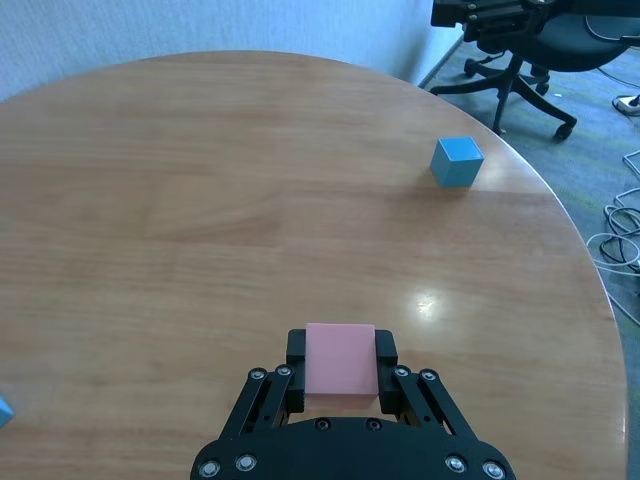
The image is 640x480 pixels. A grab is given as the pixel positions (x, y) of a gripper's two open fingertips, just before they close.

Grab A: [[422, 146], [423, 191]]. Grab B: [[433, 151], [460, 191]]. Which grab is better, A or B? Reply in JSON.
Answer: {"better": "B", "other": "slips"}

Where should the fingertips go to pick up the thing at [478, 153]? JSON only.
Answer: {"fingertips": [[418, 147], [495, 189]]}

